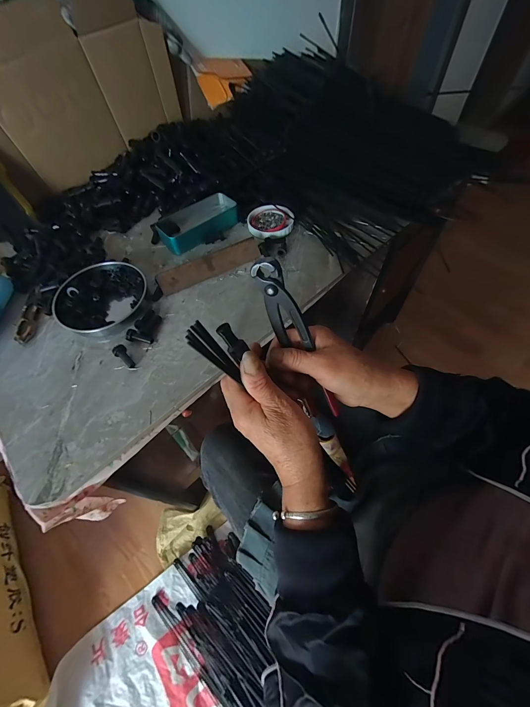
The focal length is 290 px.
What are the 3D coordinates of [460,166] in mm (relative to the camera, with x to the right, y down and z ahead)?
(359, -342, 523)

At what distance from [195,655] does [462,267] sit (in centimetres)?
197.3

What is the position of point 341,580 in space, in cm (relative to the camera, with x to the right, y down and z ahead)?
(5.8, 17.4, 21.8)

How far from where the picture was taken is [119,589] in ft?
2.968

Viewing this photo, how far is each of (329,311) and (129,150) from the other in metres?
0.787

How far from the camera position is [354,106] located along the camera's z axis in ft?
2.033

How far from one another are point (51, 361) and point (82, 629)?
0.947 meters

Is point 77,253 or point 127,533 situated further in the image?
point 127,533

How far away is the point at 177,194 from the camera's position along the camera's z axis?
0.605 meters

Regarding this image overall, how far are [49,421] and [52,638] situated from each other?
0.949 metres

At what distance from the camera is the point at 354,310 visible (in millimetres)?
1058

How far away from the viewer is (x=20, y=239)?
58.4 cm

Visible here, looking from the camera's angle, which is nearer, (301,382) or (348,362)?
(348,362)

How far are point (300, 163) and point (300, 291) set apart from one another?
0.303m

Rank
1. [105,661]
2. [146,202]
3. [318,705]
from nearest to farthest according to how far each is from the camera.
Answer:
1. [318,705]
2. [146,202]
3. [105,661]

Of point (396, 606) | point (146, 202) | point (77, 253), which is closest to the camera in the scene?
point (396, 606)

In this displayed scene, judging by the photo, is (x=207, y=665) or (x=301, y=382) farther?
(x=207, y=665)

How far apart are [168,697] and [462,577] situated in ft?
3.411

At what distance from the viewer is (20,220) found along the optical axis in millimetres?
591

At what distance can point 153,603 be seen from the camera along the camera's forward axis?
870 mm

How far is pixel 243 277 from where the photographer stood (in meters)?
0.491

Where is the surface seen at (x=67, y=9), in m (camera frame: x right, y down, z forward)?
(-0.348, -0.605, 0.503)

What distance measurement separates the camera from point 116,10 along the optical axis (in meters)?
0.539
